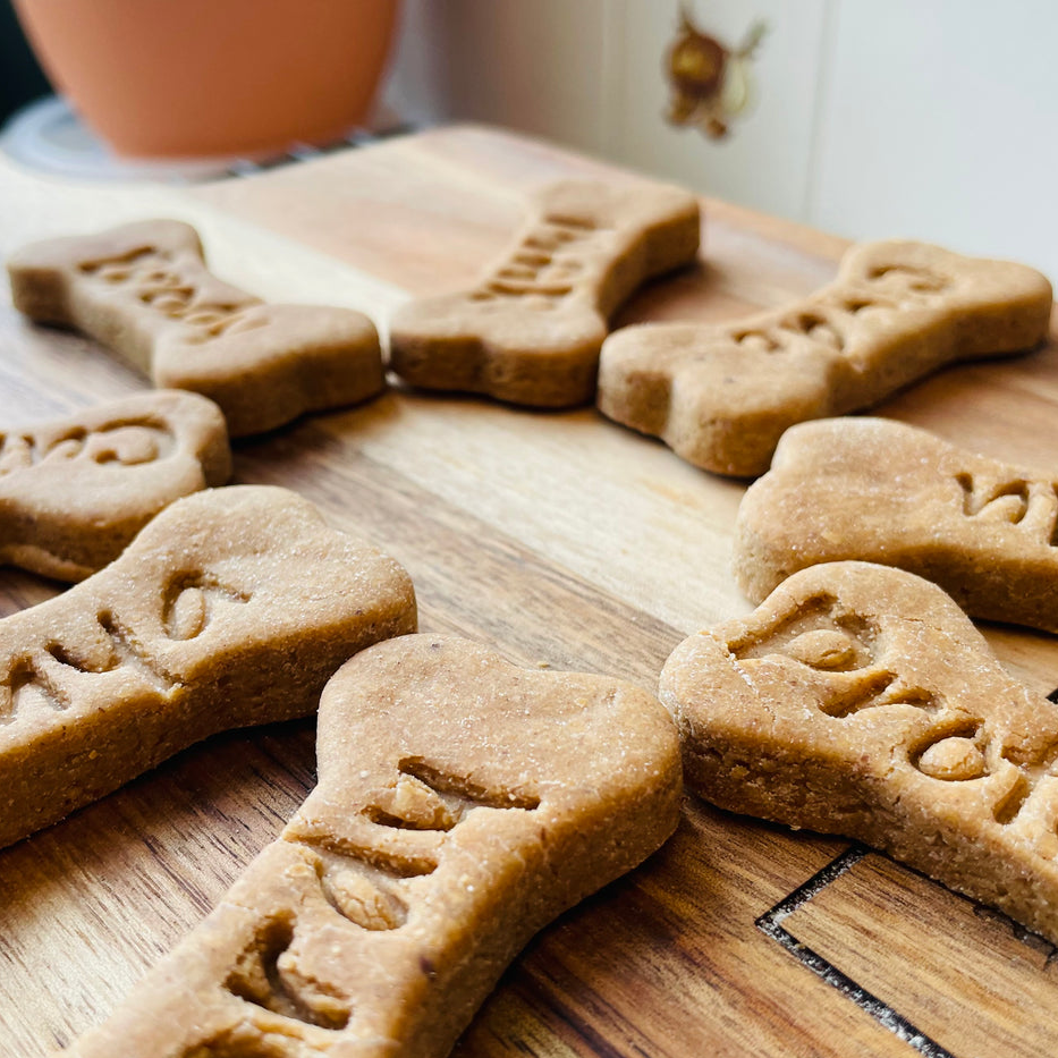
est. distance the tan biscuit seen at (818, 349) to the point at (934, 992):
4.8 inches
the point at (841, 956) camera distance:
7.7 inches
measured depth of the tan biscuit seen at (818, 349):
11.1 inches
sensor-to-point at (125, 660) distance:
8.7 inches
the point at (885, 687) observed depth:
8.4 inches
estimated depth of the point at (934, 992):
7.5 inches
